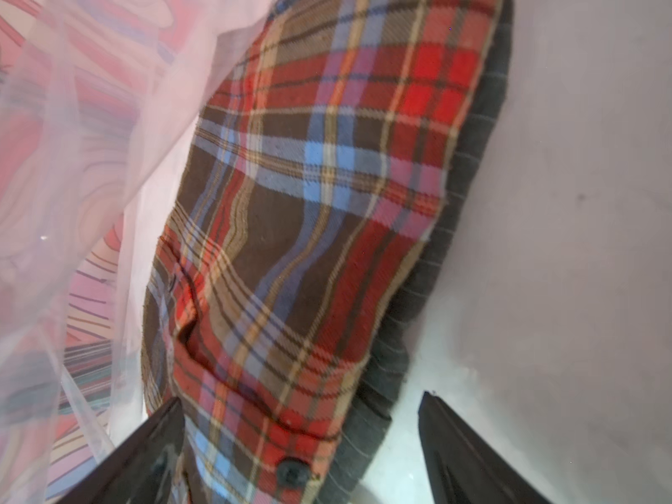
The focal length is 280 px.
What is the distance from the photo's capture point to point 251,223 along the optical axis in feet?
0.461

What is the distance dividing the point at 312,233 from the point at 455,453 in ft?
0.248

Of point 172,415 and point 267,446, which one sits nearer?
point 172,415

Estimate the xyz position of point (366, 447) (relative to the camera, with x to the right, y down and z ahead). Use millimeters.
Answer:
(13, 81, 127)

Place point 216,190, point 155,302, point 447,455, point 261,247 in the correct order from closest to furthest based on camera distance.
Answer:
point 447,455 < point 261,247 < point 216,190 < point 155,302

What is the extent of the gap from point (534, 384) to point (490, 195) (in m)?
0.065

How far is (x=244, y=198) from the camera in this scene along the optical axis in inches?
5.82

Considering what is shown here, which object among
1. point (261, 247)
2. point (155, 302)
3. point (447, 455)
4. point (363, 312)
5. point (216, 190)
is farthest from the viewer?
point (155, 302)

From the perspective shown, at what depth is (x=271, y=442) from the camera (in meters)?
0.106

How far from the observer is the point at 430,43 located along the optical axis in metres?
0.091

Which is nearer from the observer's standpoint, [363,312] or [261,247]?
[363,312]

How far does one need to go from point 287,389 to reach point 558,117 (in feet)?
0.439

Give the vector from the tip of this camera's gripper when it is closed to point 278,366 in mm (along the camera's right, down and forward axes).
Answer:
(-13, -9, 13)

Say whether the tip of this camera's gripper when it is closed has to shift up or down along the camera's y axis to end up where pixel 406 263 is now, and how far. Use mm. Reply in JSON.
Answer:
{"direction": "up", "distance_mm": 47}

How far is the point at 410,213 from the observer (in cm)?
9.4

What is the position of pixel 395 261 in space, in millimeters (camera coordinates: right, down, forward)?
(20, 3, 99)

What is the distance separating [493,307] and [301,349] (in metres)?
0.074

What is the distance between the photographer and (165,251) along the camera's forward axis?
0.216 m

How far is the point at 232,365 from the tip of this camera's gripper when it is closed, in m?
0.044

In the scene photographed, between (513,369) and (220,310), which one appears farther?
(220,310)

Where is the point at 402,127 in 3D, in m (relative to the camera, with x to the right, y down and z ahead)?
(0.021, -0.037, 0.093)

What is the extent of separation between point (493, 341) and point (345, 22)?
0.124 m

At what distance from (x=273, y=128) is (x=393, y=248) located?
3.11 inches

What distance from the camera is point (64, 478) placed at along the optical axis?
0.395 m

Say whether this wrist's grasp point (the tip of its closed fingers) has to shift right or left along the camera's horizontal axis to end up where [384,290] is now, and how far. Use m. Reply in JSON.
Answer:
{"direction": "right", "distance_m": 0.026}

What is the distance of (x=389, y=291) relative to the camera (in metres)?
0.103

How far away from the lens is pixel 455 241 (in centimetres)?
12.5
